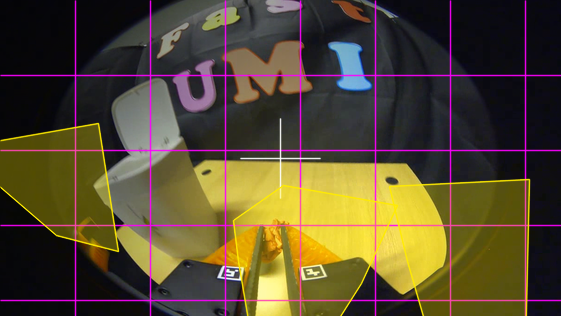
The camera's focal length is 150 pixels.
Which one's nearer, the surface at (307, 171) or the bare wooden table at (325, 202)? the bare wooden table at (325, 202)
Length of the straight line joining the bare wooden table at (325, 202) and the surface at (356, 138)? 37.9 cm
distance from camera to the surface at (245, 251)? 8.3 cm
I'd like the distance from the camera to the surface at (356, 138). 61.6 cm
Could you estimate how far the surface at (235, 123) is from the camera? 69.8 cm
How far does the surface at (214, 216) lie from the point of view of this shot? 35.8 cm
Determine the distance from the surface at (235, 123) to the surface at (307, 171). 41.7 cm
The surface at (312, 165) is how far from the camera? 62.6 cm
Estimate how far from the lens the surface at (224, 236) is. 32.4 cm
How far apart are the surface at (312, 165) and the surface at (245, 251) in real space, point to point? 56.6 cm
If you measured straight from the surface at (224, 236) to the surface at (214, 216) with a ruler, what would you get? 7.0 cm
